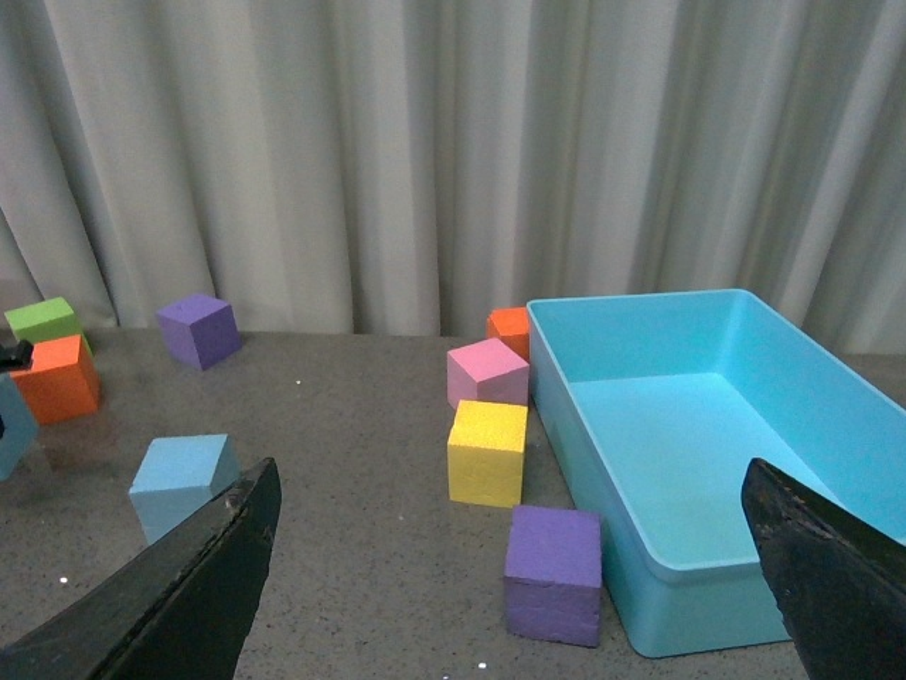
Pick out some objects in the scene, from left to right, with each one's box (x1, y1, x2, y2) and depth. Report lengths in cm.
light blue cube: [0, 374, 38, 480], 43.4 cm
green cube: [4, 298, 84, 344], 62.7 cm
orange cube: [11, 334, 101, 425], 54.7 cm
light blue cube: [129, 435, 241, 544], 40.4 cm
purple cube: [156, 293, 241, 370], 62.5 cm
yellow cube: [447, 400, 528, 507], 43.4 cm
pink cube: [447, 337, 529, 408], 52.3 cm
orange cube: [487, 307, 529, 361], 61.1 cm
purple cube: [504, 506, 602, 647], 33.6 cm
light blue plastic bin: [528, 290, 906, 657], 57.0 cm

